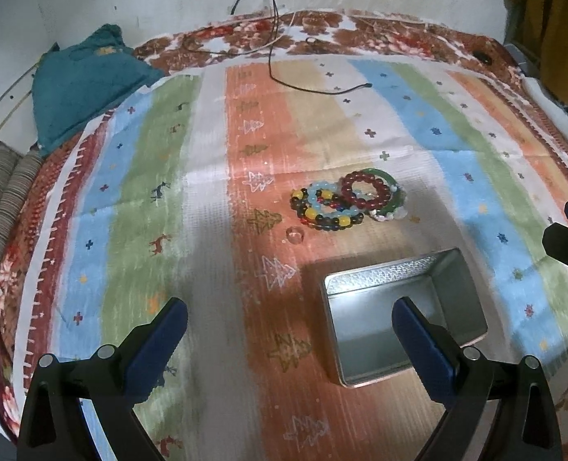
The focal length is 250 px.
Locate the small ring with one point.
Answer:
(295, 233)

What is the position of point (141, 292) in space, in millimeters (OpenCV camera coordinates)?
(-168, 73, 256)

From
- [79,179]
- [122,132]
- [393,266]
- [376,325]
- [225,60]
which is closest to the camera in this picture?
[393,266]

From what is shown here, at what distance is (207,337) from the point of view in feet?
0.743

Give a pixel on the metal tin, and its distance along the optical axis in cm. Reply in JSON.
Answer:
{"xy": [369, 325], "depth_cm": 23.0}

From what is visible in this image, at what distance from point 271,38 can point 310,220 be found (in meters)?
0.666

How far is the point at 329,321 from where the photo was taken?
0.584ft

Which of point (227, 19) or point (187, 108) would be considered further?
point (227, 19)

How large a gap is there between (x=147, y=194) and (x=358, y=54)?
65.9 cm

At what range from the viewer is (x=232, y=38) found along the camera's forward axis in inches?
24.32

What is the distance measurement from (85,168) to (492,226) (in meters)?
0.730

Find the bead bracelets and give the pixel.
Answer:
[346,204]

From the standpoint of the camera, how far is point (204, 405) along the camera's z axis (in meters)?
0.188

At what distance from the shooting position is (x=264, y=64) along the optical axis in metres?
0.530

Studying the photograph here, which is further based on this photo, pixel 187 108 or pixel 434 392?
pixel 187 108

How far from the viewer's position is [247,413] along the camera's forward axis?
0.601ft

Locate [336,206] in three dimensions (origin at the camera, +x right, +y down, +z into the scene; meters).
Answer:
(0.065, -0.029, 0.308)

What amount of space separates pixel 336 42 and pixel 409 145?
0.510 meters

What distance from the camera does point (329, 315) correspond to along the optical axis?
18.0cm

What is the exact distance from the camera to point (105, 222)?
31.2 cm
